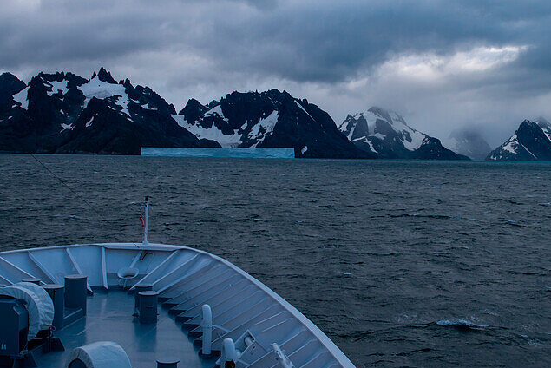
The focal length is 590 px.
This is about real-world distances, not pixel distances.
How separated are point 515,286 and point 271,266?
584 inches

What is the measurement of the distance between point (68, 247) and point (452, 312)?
15879mm

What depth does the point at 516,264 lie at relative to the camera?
120ft

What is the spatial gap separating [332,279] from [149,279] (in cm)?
1393

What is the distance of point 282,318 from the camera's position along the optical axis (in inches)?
568

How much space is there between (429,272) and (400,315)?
32.8 ft

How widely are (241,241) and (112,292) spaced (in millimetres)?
26690

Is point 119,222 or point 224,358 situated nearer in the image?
point 224,358

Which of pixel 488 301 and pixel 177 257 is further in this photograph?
pixel 488 301

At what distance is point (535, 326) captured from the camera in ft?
76.5

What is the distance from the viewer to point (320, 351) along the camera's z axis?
39.2 ft

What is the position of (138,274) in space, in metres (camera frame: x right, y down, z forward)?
(-4.86, 3.27, 22.40)

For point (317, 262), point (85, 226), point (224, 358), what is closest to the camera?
point (224, 358)

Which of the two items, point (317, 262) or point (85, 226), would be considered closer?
point (317, 262)

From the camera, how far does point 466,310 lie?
85.7 feet

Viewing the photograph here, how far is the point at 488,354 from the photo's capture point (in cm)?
2039

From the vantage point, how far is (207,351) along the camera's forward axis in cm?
1432

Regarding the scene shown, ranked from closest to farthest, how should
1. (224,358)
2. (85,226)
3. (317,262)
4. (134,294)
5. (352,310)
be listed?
(224,358)
(134,294)
(352,310)
(317,262)
(85,226)

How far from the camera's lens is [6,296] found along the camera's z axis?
517 inches

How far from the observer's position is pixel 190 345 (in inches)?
615

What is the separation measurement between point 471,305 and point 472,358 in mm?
7422

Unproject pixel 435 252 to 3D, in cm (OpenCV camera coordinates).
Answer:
(1144, 492, 4161)

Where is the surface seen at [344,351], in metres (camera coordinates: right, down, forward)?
(2.51, 5.96, 21.22)
